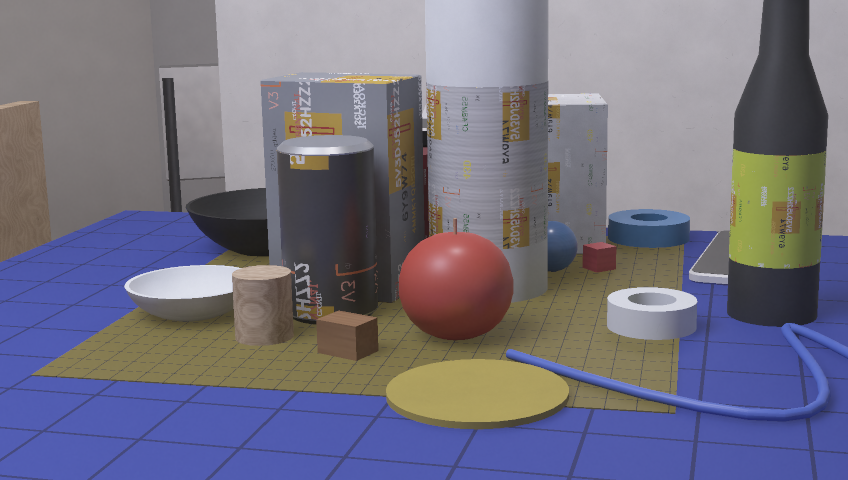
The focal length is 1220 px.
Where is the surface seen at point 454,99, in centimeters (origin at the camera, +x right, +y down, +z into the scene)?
(2.1, -9.8, 85.2)

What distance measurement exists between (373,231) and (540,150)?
13.5 centimetres

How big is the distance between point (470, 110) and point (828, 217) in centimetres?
64.0

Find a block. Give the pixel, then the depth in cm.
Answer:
(599,257), 95.6 cm

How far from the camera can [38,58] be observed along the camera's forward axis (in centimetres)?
433.2

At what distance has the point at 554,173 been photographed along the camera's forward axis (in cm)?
100.3

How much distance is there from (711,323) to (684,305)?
39 millimetres

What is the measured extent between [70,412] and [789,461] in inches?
15.19

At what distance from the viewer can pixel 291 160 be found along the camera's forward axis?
813mm

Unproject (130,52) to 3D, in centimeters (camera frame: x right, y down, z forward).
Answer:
(-112.6, -71.9, 469.8)

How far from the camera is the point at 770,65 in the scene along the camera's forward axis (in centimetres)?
79.2

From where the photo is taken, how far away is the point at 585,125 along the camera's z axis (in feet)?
3.26

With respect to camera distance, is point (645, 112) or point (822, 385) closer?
point (822, 385)

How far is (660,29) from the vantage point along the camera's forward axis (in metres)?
1.34

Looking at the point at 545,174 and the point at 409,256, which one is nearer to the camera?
the point at 409,256

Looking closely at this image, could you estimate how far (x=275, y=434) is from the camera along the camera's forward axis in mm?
646

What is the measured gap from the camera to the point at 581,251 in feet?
3.33

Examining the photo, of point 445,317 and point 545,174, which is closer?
point 445,317
